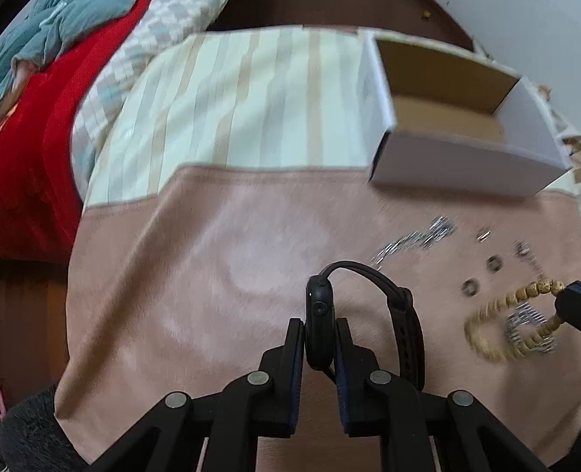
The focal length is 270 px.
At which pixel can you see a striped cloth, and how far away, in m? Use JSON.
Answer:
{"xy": [235, 103], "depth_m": 0.234}

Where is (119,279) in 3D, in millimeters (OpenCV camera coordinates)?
(-132, 30, 174)

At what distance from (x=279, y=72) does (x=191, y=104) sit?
3.78 inches

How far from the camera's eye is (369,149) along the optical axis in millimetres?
196

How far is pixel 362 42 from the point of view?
0.870 feet

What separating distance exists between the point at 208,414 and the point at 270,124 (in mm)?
217

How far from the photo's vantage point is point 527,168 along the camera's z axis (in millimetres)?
144

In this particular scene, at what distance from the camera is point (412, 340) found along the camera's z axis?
0.101 metres

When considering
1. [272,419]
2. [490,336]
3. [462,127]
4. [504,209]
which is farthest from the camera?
[462,127]

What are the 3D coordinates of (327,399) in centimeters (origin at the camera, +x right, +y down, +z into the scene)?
(2.3, 11.1, 15.8)

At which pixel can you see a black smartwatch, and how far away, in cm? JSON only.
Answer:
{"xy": [321, 309], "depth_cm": 9.7}

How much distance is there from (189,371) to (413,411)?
0.539ft

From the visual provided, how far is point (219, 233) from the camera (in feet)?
0.648

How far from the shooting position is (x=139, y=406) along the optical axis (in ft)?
0.524

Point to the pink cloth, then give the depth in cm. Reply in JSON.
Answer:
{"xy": [227, 265], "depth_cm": 19.1}

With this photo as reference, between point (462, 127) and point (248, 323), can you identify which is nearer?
point (248, 323)

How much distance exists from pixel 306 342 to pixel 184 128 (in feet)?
0.734

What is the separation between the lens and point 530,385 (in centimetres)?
13.8

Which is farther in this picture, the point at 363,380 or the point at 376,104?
the point at 376,104

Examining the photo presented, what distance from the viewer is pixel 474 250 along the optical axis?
182mm
